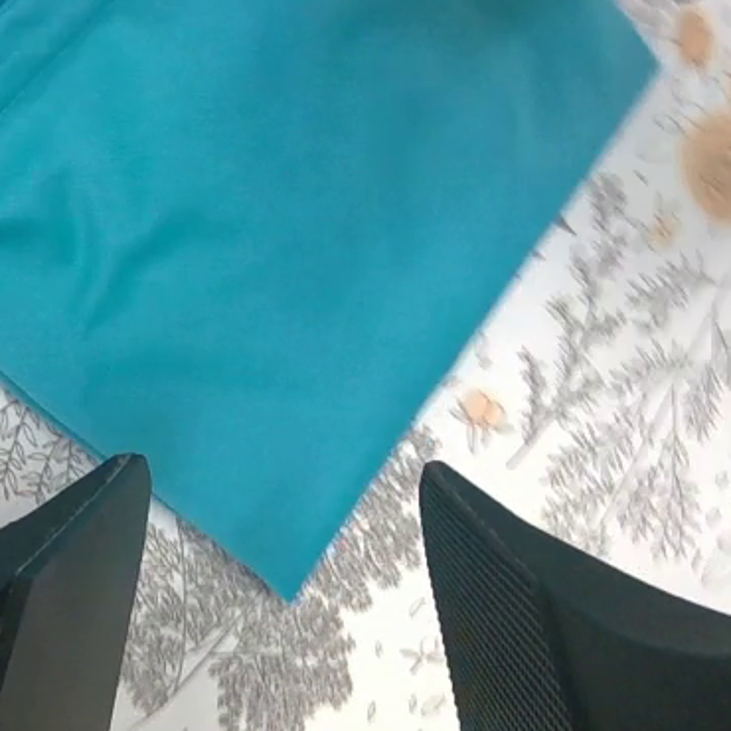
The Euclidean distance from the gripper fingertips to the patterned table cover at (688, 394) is 22.9 centimetres.
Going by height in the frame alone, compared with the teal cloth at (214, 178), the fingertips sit lower.
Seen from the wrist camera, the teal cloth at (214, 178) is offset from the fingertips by 2.2 centimetres to the left.
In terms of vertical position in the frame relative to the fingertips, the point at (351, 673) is further down.
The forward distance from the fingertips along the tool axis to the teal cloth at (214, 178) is 12.3 centimetres.
